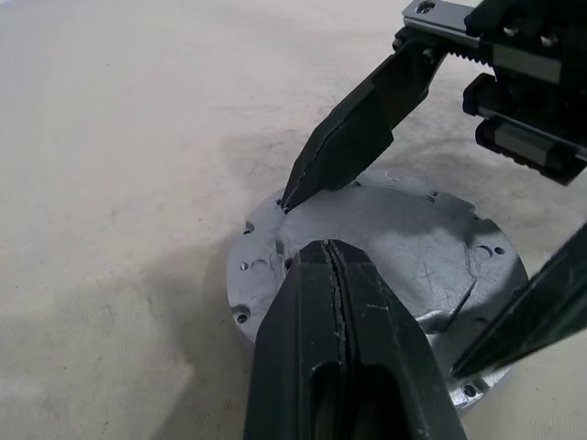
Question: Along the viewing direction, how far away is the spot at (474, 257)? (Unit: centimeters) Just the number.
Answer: 11.5

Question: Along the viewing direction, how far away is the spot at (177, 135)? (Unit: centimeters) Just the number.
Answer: 22.0

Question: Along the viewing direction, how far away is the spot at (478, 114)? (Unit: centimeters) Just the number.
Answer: 13.1

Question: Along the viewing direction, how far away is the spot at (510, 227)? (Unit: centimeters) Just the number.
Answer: 15.7

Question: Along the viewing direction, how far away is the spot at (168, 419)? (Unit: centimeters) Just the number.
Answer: 10.7

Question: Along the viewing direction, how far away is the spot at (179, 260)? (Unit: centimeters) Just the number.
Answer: 15.0

